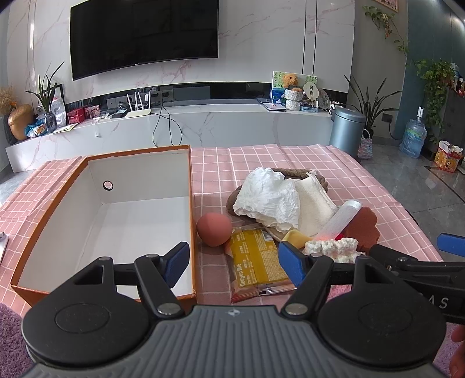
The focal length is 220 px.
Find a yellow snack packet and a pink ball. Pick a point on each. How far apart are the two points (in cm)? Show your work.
Yellow snack packet: pixel (257, 258), depth ≈ 28.8 cm
Pink ball: pixel (214, 229), depth ≈ 30.1 cm
Difference in the image plane ≈ 7.1 cm
Depth difference = 30.1 − 28.8 = 1.3 cm
Distance = √(difference in the image plane² + depth difference²) = √(7.1² + 1.3²) = 7.2 cm
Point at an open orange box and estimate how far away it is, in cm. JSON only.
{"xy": [190, 203], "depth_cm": 23.6}
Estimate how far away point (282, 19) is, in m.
1.225
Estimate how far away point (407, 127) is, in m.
1.711
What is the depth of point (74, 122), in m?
1.415
